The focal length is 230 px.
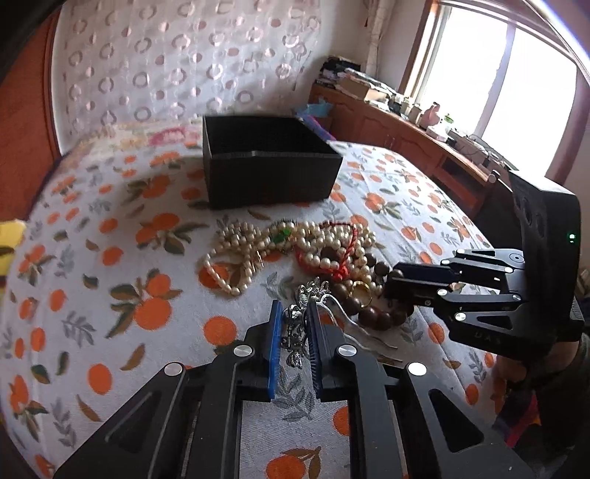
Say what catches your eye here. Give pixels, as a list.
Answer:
- silver hairpin (301, 313)

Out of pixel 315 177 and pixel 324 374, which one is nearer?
pixel 324 374

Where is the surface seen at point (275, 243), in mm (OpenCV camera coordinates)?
(-16, -6, 182)

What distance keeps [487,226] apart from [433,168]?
70.2 centimetres

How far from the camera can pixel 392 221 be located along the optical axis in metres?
0.254

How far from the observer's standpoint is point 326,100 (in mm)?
1749

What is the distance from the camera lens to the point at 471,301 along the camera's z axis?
114mm

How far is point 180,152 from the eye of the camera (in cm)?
26.6

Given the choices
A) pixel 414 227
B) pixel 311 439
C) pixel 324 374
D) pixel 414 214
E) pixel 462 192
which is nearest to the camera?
pixel 324 374

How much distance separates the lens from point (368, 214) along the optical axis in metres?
0.250

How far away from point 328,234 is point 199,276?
0.109 meters

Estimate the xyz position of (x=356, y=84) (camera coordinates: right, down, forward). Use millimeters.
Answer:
(497, -1341, 1419)

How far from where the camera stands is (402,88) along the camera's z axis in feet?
4.706

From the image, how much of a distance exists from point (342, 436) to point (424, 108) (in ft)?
6.676

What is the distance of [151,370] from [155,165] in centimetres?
24.2

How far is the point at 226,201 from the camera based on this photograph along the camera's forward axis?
19.8 centimetres

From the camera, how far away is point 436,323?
6.61 inches

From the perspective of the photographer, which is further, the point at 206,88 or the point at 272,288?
the point at 206,88
